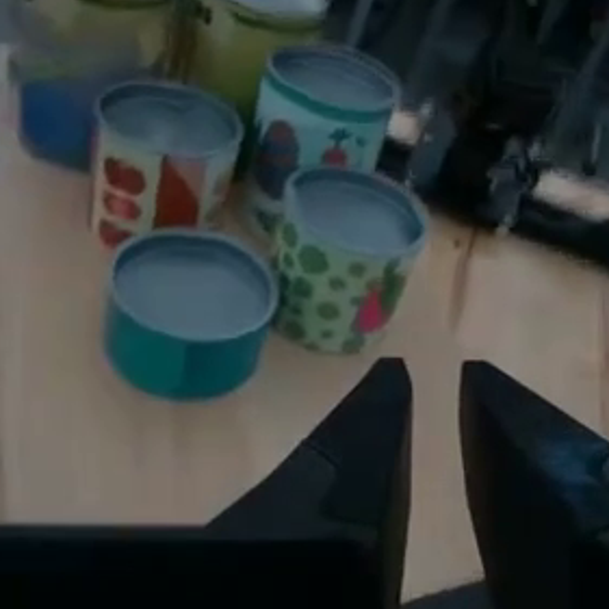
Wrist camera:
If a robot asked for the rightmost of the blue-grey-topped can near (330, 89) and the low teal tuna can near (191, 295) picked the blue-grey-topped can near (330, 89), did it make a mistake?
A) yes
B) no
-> B) no
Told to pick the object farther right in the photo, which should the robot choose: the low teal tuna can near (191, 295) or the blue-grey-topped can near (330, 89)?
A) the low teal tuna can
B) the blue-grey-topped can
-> B) the blue-grey-topped can
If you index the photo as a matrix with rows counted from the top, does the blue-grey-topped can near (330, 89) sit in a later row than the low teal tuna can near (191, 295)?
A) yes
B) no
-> B) no
